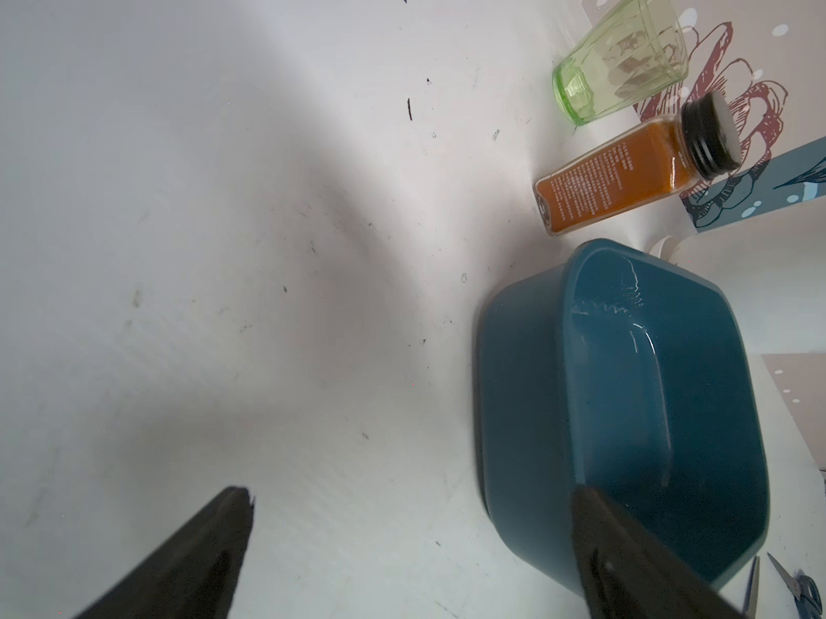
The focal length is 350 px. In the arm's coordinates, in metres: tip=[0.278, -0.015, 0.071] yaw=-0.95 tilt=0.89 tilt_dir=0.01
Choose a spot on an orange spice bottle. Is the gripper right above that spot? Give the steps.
Orange spice bottle: at (684, 147)
Spot straight below the gripper: (327, 461)
Error right in the image: about 0.157 m
Error up in the image: about 0.148 m
Image right, in the arm's axes = (cos(yaw), sin(yaw)) = (cos(-0.95), sin(-0.95)) = (0.582, -0.813)
Image up, in the arm's axes = (-sin(yaw), cos(yaw)) = (0.813, 0.582)
Move = error right * image right + error up * image up = 0.157 * (0.582, -0.813) + 0.148 * (0.813, 0.582) = (0.212, -0.042) m
Goal = tip + move = (0.278, -0.015) + (0.212, -0.042) = (0.490, -0.057) m
Length of the move = sqrt(0.212^2 + (-0.042)^2) = 0.216 m
Lined up (within 0.02 m)? 0.216 >= 0.02, so no
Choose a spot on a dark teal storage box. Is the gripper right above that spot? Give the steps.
Dark teal storage box: at (619, 403)
Spot straight below the gripper: (327, 461)
Error right in the image: about 0.219 m
Error up in the image: about 0.016 m
Image right, in the arm's axes = (cos(yaw), sin(yaw)) = (cos(-0.95), sin(-0.95)) = (0.582, -0.813)
Image up, in the arm's axes = (-sin(yaw), cos(yaw)) = (0.813, 0.582)
Move = error right * image right + error up * image up = 0.219 * (0.582, -0.813) + 0.016 * (0.813, 0.582) = (0.140, -0.169) m
Goal = tip + move = (0.278, -0.015) + (0.140, -0.169) = (0.418, -0.184) m
Length of the move = sqrt(0.140^2 + (-0.169)^2) = 0.219 m
Lined up (within 0.02 m)? 0.219 >= 0.02, so no
